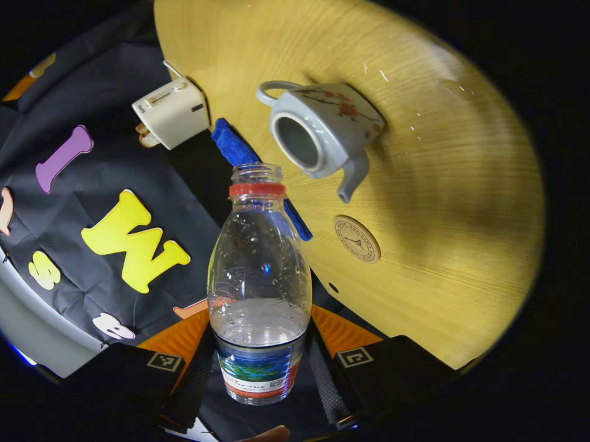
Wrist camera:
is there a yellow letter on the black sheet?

yes, there is

Tell me the distance between the camera and the open teapot at pixel x=321, y=132. Reply in plain English.

Measured from the camera, the open teapot at pixel x=321, y=132 is 8.5 cm away.

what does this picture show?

it's a wide-angle view of a gripper holding a plastic bottle near a wooden table, with colourful letters scattered on a dark sheet.

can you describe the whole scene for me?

a gripper with orange and black fingers is holding a clear plastic bottle with some liquid in it. behind it is a wooden table with a pale teapot lying on its side, a round coaster and something blue. off to the left there are colourful letters on a black sheet, plus a small white toaster-like object.

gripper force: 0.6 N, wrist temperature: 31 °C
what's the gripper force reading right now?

the gripper force is 0.6 N.

